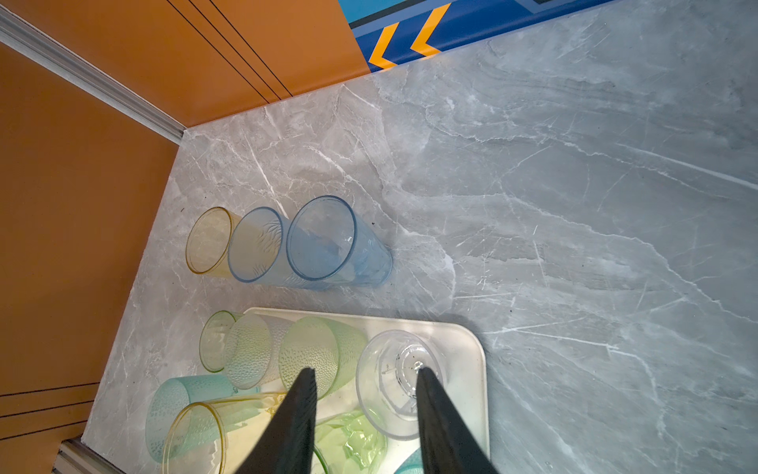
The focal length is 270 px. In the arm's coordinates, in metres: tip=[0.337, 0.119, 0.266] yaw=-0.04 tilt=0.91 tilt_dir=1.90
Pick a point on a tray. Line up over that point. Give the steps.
Tray: pixel (451, 338)
Going straight down, the gripper lands at: (457, 350)
Error right in the picture ≈ -0.005 m
Error up in the picture ≈ 0.012 m
Picture right, in the arm's axes = (cos(yaw), sin(yaw)) = (cos(-0.04), sin(-0.04)) = (0.999, -0.040)
Picture up, in the arm's axes = (-sin(yaw), cos(yaw)) = (0.040, 0.999)
Move = error right × picture right + error up × picture up = -0.005 × (0.999, -0.040) + 0.012 × (0.040, 0.999) = (-0.005, 0.012) m
Goal = tip + move = (0.337, 0.119) + (-0.005, 0.012) = (0.332, 0.131) m
Distance to move = √((-0.005)² + 0.012²) = 0.013 m
Lined up to begin with (within 0.02 m)? 0.013 < 0.02, so yes
